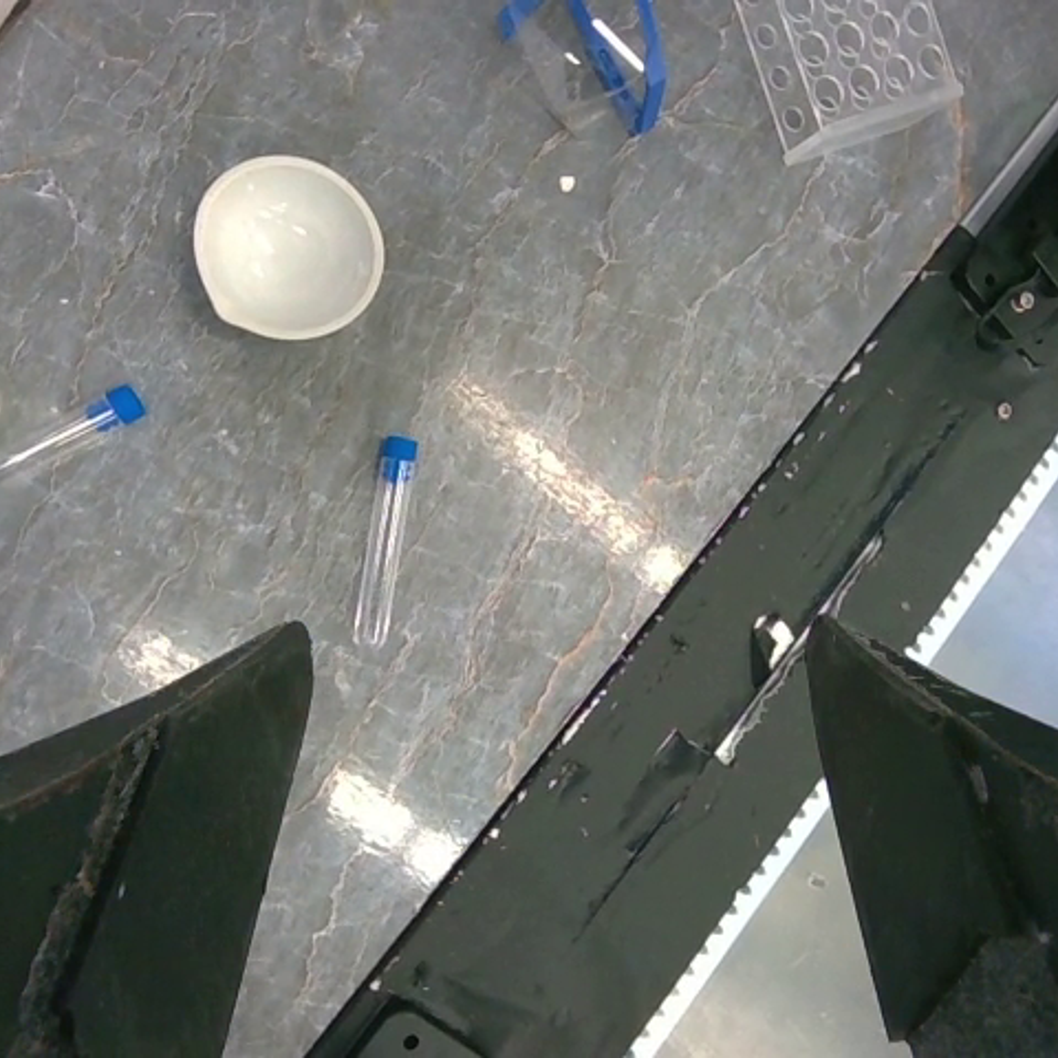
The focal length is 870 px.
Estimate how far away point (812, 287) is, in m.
0.399
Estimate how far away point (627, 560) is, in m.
0.376
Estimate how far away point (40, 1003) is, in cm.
7.3
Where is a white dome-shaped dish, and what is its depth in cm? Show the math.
Location: (287, 243)
Opposite edges: (195, 247), (382, 247)
Apparent size = 382 - 195 = 187 px
Actual size ≈ 6.5 cm
Depth = focal length · actual size / apparent size = 870 · 6.5 / 187 = 30.2 cm
